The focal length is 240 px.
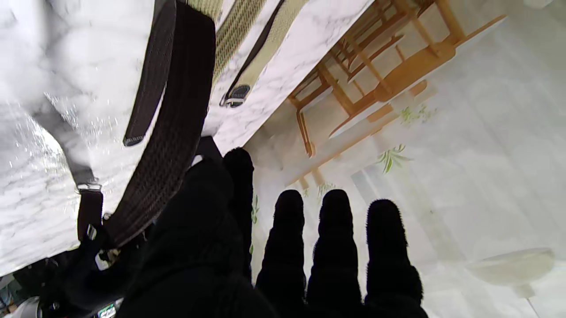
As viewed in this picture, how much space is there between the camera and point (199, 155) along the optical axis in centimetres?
54.0

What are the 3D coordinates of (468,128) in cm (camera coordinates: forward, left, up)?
(50.0, -39.7, 8.4)

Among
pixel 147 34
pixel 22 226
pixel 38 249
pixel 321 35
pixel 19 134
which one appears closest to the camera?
pixel 147 34

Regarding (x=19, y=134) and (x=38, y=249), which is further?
(x=38, y=249)

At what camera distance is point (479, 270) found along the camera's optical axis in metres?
0.508

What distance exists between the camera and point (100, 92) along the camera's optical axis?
29.3cm

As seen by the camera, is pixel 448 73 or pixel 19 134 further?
pixel 448 73

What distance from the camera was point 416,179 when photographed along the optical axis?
0.566m

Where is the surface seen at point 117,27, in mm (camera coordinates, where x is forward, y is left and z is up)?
(232, 156, 138)

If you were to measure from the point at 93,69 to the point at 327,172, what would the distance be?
58.0cm

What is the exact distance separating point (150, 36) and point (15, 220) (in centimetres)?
50.4

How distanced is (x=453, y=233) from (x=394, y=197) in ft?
0.459

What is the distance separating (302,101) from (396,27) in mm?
297

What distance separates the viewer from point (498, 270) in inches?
19.19

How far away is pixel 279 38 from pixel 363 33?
37.2 cm

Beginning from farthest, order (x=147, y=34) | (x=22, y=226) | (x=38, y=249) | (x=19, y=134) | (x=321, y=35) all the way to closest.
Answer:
1. (x=38, y=249)
2. (x=22, y=226)
3. (x=321, y=35)
4. (x=19, y=134)
5. (x=147, y=34)

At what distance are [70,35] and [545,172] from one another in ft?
2.387

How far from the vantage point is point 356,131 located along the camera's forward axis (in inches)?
25.40

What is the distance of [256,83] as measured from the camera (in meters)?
0.467

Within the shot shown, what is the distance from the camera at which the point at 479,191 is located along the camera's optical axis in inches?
19.55

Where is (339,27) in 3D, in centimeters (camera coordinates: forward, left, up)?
(43.3, -11.1, 25.5)

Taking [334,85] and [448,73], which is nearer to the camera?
[448,73]

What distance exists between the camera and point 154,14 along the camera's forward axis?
24.0 centimetres
